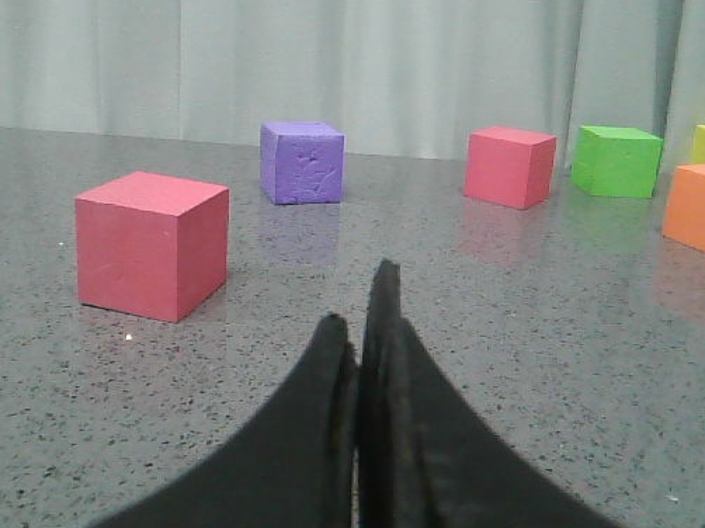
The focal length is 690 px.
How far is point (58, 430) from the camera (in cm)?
27.5
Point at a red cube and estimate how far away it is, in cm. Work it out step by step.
Position in the image: (150, 229)
Opposite edges: (77, 243), (226, 249)
Span in the image = √((226 − 77)² + (249 − 243)²) = 149 px
True span ≈ 8.0 cm
Depth = focal length × true span / span in the image = 690 × 8.0 / 149 = 37.0 cm
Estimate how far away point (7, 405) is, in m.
0.288
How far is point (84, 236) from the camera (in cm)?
36.6
